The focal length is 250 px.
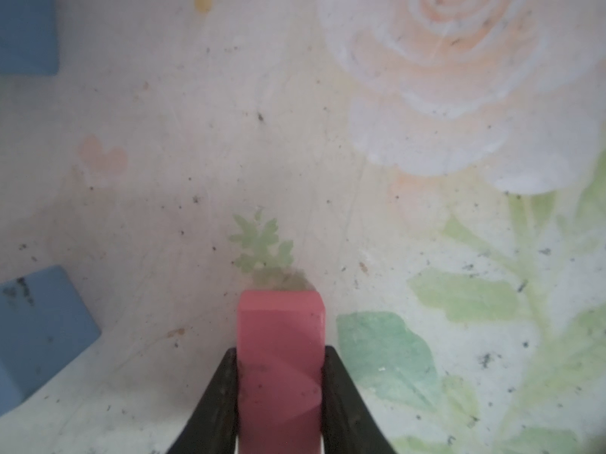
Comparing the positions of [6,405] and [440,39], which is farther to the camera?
[440,39]

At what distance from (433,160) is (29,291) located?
13.9cm

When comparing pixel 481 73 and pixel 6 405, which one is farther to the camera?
pixel 481 73

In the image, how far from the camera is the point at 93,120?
0.080 m

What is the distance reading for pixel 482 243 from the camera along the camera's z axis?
0.104 m

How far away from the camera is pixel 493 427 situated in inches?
4.55

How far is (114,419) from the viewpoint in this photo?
94 mm

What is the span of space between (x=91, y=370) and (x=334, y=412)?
8.9cm

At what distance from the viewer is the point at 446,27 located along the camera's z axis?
0.299 ft

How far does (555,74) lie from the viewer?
3.88 inches

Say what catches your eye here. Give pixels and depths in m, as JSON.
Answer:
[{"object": "pink block", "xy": [279, 327], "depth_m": 0.081}, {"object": "light blue cube", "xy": [5, 341], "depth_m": 0.061}]

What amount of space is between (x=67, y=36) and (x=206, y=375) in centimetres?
12.0

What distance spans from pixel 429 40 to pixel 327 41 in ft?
0.118

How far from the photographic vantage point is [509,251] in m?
0.106

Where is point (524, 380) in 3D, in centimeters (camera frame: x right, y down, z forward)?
(8.9, 5.8, 11.4)

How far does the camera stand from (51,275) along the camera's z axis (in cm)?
7.9

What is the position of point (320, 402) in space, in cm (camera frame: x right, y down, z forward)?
(0.5, 5.3, 8.5)
